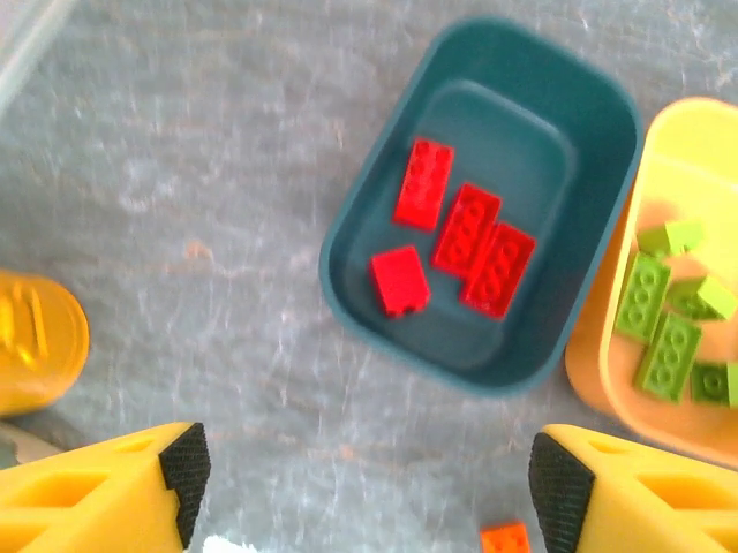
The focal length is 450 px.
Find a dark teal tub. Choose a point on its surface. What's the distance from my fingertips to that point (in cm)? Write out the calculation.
Where the fingertips would meet: at (369, 445), depth ≈ 9.4 cm
Dark teal tub: at (600, 127), depth ≈ 34.3 cm
Forward = object depth - fingertip depth = 34.3 - 9.4 = 24.9 cm
Right of the fingertips ≈ 17.9 cm
Down from the fingertips ≈ -14.9 cm
Distance = √(forward² + right² + down²) = √(24.9² + 17.9² + (-14.9)²) = 34.1 cm
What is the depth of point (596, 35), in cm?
39.6
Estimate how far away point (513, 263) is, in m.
0.332
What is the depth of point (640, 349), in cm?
35.5
